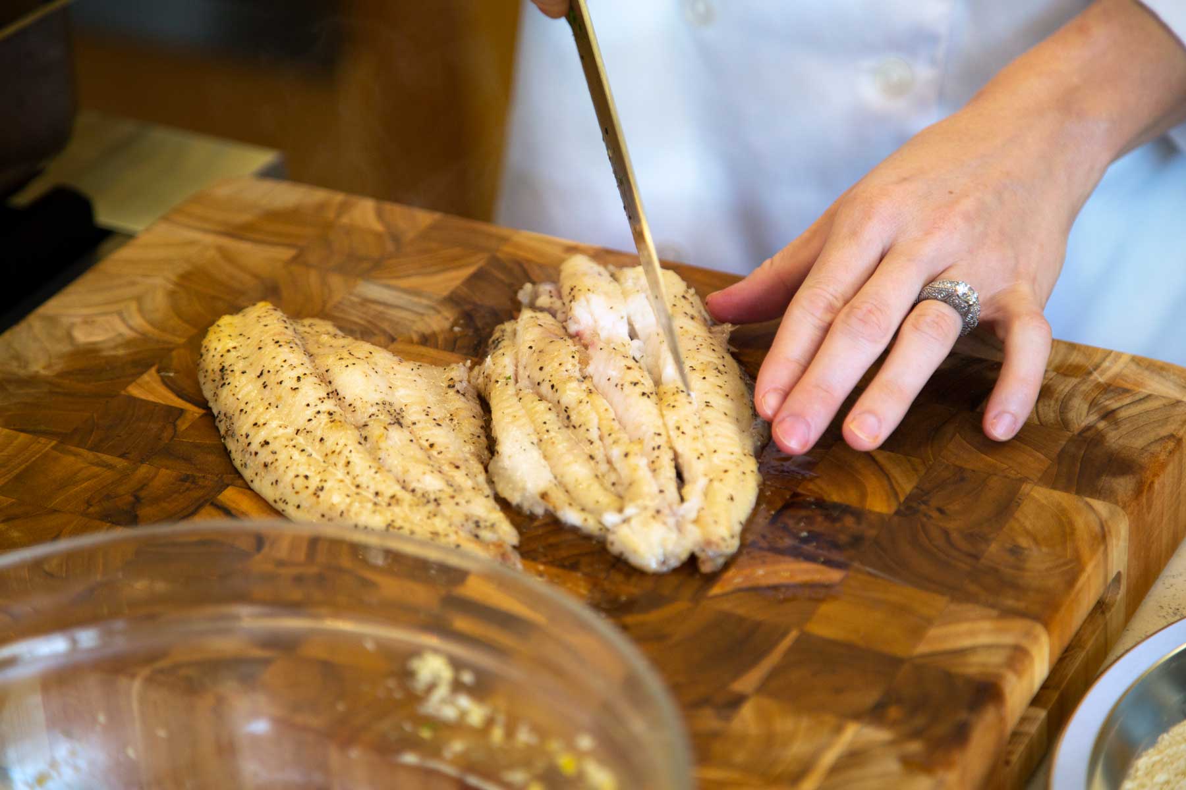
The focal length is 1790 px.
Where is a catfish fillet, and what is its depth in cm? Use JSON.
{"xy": [352, 432], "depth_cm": 70.2}
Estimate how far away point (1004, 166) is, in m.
0.760
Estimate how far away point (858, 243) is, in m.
0.730
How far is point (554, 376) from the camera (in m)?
0.727
